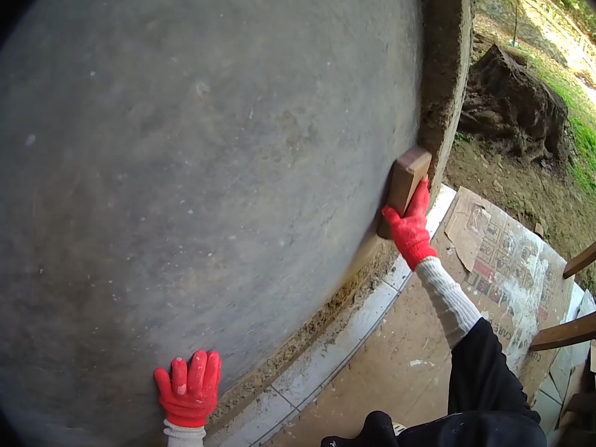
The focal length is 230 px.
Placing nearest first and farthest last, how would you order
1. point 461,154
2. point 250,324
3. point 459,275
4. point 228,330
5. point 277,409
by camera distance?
point 228,330 → point 250,324 → point 277,409 → point 459,275 → point 461,154

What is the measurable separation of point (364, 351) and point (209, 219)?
0.491 meters

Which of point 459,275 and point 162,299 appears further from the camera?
point 459,275

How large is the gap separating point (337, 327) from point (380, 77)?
52.8cm

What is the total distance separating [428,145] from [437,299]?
0.281m

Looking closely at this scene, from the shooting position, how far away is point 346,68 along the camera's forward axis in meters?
0.171

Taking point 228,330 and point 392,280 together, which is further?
point 392,280

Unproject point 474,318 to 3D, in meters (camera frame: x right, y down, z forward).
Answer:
(0.269, 0.144, 0.258)

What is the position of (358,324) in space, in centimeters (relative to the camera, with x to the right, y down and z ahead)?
(14.7, 25.0, 52.1)

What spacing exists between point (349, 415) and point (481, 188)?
872 mm

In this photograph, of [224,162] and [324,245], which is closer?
[224,162]

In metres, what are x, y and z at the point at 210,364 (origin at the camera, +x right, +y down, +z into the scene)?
(-0.115, 0.179, 0.245)

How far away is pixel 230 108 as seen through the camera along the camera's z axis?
0.129m

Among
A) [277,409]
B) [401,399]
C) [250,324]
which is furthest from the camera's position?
[277,409]

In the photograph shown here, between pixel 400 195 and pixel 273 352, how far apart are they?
1.352 ft

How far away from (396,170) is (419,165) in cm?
4.3

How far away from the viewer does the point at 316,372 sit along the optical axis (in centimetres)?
47.8

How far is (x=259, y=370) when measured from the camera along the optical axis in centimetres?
45.0

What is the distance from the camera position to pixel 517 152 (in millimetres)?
673

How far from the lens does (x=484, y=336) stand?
22.2 cm

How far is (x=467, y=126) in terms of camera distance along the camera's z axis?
765 millimetres

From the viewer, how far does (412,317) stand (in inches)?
19.13

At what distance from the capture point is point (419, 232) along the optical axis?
14.57 inches
